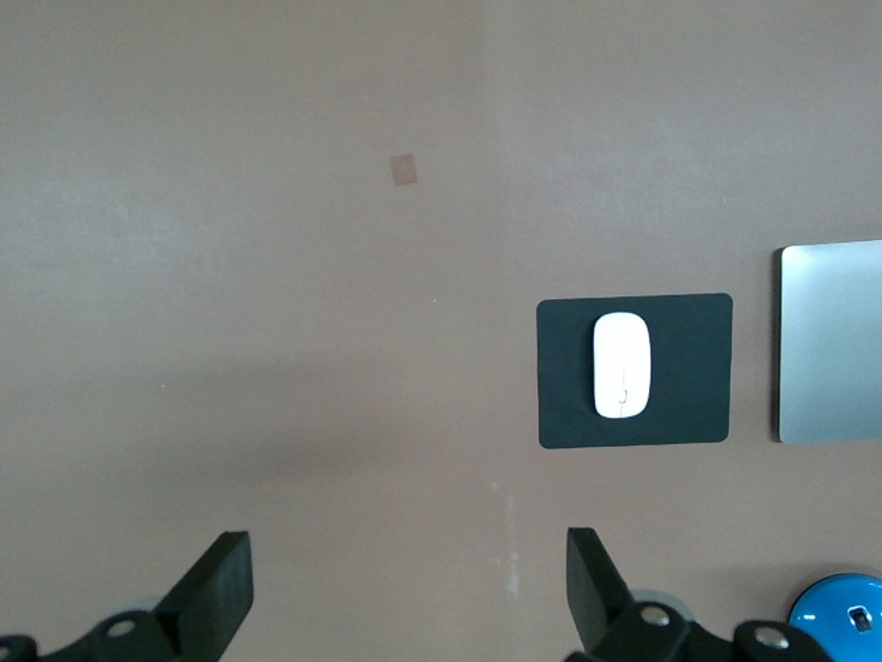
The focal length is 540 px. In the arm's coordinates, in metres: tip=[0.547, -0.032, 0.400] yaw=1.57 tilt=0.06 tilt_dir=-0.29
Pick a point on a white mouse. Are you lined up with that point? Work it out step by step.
White mouse: at (622, 364)
Spot straight below the gripper: (442, 339)
Offset right in the image: about 0.189 m
Offset up in the image: about -0.029 m
Image right, in the arm's axes = (cos(yaw), sin(yaw)) = (cos(1.57), sin(1.57)) = (0.001, 1.000)
Image up, in the arm's axes = (-sin(yaw), cos(yaw)) = (-1.000, 0.001)
Move = offset right * image right + offset up * image up = 0.189 * (0.001, 1.000) + (-0.029) * (-1.000, 0.001) = (0.029, 0.189) m
Target = tip + move = (0.547, -0.032) + (0.029, 0.189) = (0.576, 0.157) m
Length of the move = sqrt(0.029^2 + 0.189^2) = 0.191 m
Lined up (within 0.02 m)? 0.191 >= 0.02, so no
